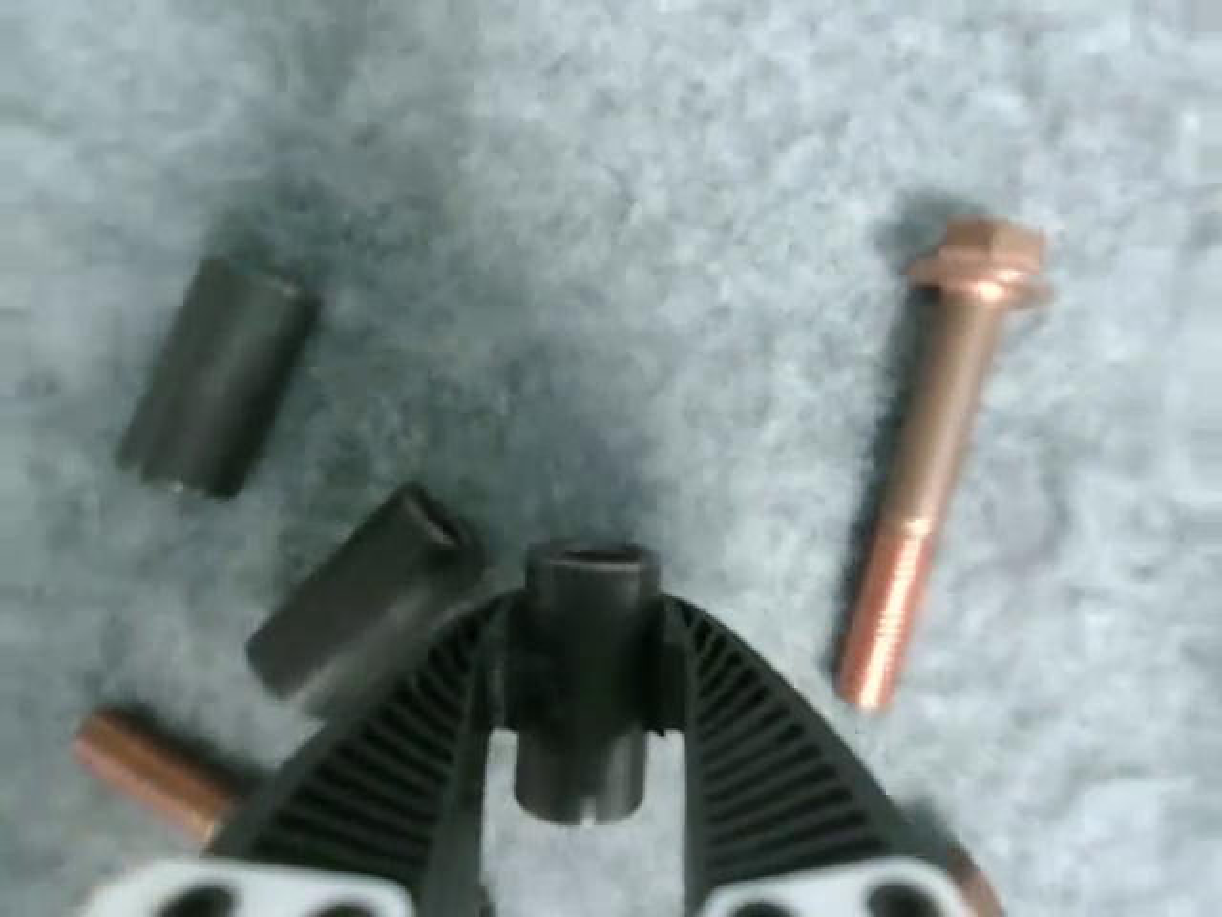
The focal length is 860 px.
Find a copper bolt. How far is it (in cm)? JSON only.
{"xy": [946, 461], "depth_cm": 12.5}
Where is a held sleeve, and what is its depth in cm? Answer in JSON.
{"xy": [577, 734], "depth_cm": 11.1}
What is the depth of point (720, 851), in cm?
8.0
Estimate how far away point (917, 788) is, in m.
0.133
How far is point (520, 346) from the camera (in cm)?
13.3
